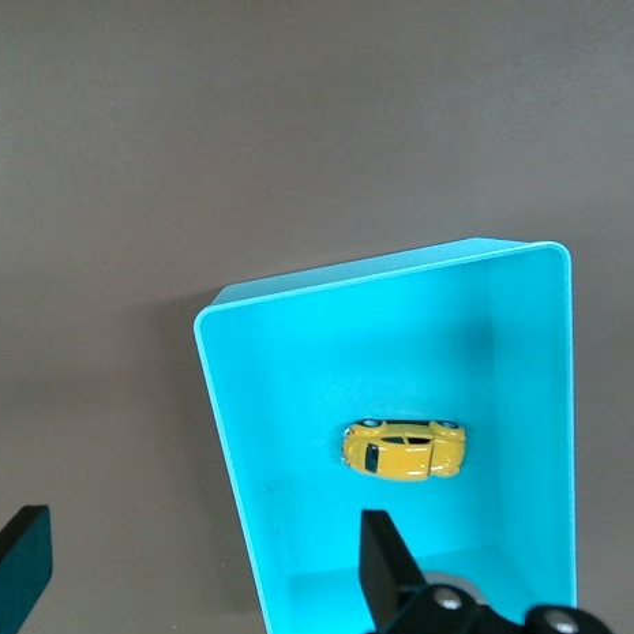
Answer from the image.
- From this view, does the car appear narrower than 100 millimeters?
A. No
B. Yes
- B
- Compared with the bin at [229, 411], is the car further right or left in the photo?
A. left
B. right
- B
